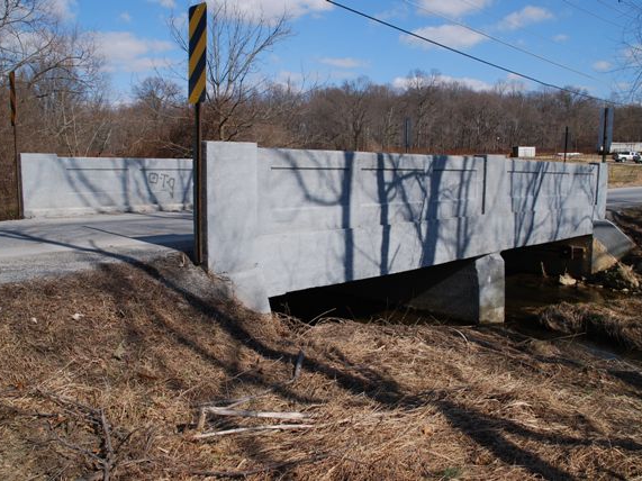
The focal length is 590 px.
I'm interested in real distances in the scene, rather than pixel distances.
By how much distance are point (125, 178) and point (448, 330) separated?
8472 millimetres

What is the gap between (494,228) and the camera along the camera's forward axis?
11.5 meters

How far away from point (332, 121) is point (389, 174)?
49.5 m

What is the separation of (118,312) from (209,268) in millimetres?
1341

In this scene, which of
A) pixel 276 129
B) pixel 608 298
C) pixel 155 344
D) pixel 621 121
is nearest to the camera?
pixel 155 344

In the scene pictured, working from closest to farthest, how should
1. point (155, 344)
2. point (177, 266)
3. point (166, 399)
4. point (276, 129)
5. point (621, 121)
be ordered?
point (166, 399) < point (155, 344) < point (177, 266) < point (276, 129) < point (621, 121)

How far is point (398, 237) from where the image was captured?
9.12 metres

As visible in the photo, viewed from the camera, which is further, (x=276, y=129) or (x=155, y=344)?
(x=276, y=129)

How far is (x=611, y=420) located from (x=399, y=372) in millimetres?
1718

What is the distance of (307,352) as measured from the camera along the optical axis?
5607mm

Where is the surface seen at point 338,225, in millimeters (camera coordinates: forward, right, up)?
(8138, 249, 210)

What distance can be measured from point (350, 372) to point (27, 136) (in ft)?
64.2

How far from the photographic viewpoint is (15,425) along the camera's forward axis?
11.2 ft

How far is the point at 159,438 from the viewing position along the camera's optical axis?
3506mm

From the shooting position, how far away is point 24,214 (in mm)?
10925

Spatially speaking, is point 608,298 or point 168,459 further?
point 608,298

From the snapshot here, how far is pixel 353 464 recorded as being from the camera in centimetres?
341

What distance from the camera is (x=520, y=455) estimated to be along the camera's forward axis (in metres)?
3.73

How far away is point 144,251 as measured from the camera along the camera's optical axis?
6.65 meters

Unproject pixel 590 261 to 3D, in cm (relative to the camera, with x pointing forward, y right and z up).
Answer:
(1561, 717, -55)

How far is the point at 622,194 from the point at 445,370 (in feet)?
72.9

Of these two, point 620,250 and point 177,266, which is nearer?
point 177,266

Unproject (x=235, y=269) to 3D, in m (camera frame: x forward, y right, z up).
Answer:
(6.52, -0.94, -0.32)
